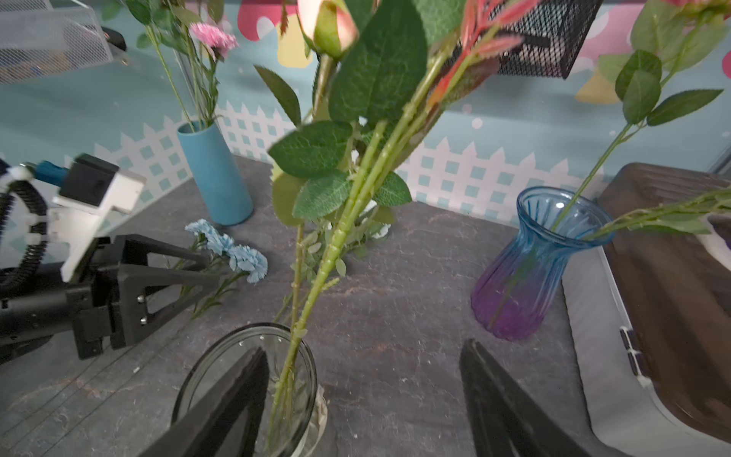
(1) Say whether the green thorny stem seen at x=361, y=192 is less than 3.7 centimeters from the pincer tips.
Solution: No.
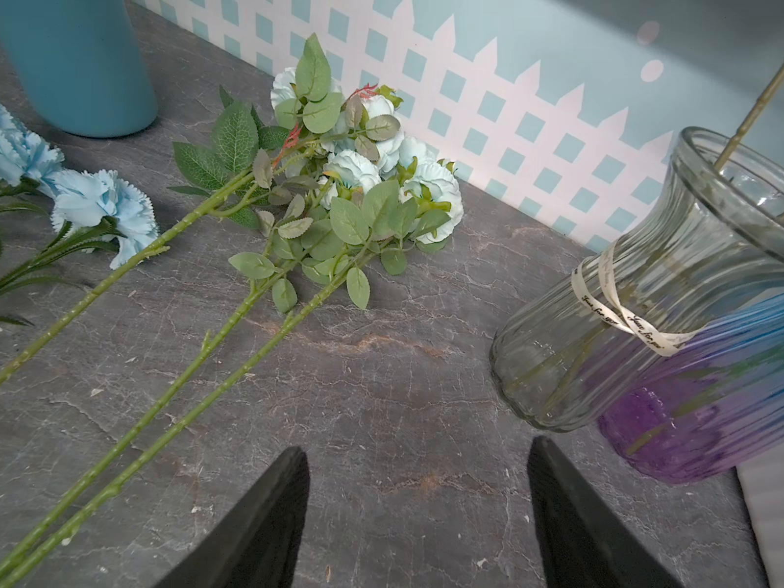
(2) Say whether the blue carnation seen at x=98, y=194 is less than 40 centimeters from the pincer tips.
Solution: Yes.
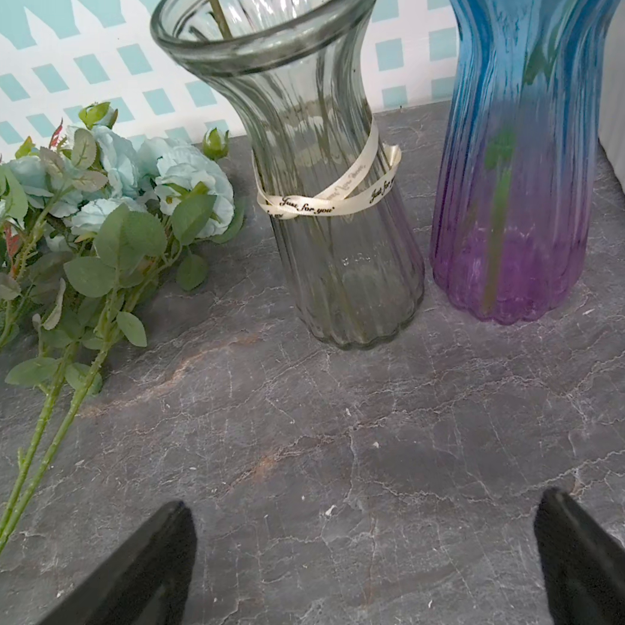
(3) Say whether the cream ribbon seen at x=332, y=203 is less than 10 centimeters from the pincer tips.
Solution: No.
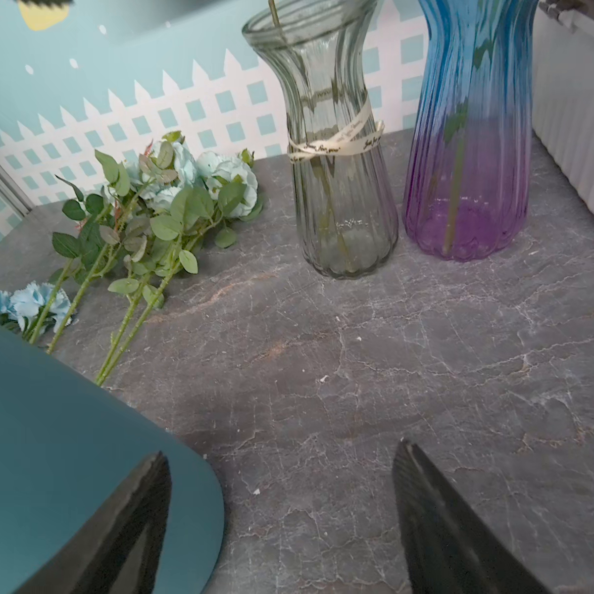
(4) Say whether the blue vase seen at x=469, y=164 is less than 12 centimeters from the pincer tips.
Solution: No.
